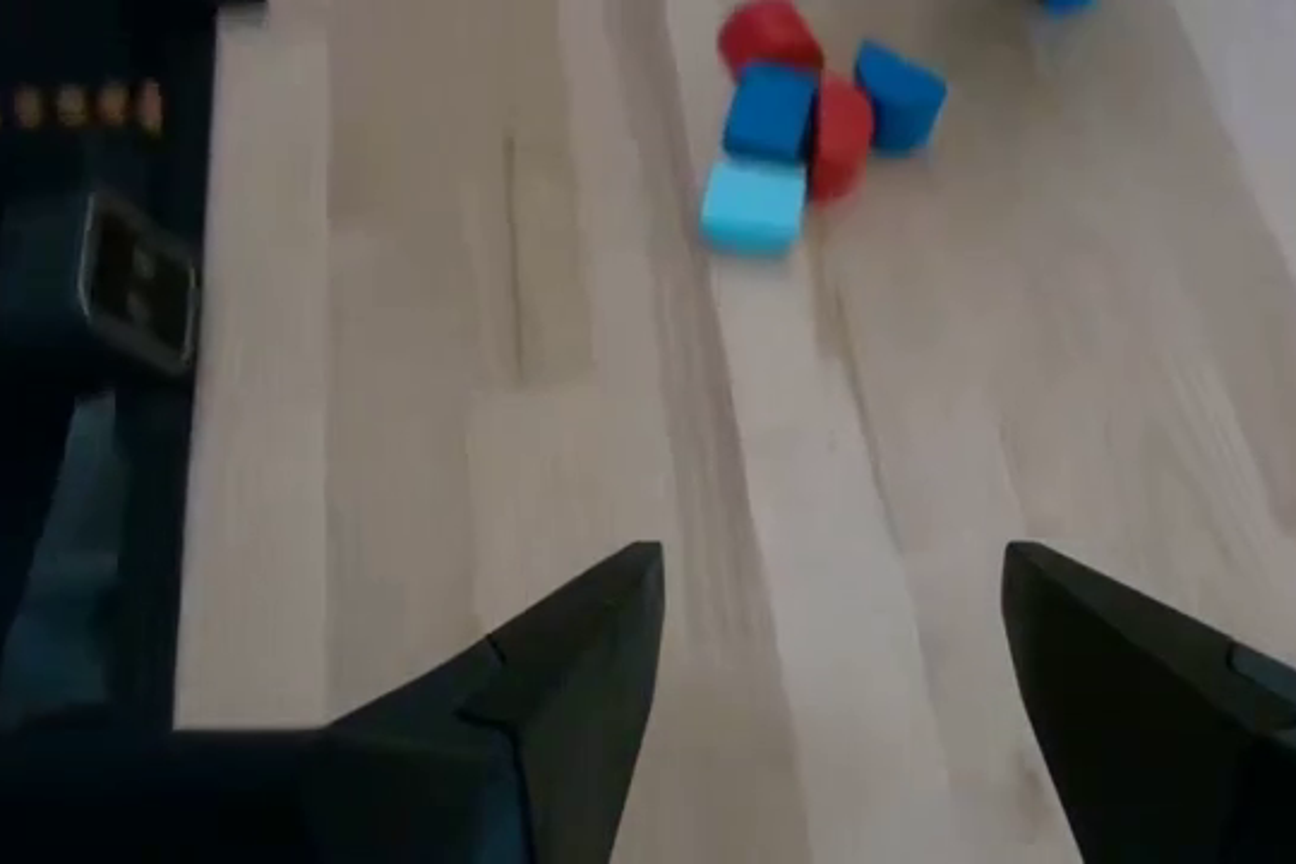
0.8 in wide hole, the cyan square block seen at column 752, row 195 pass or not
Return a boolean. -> False
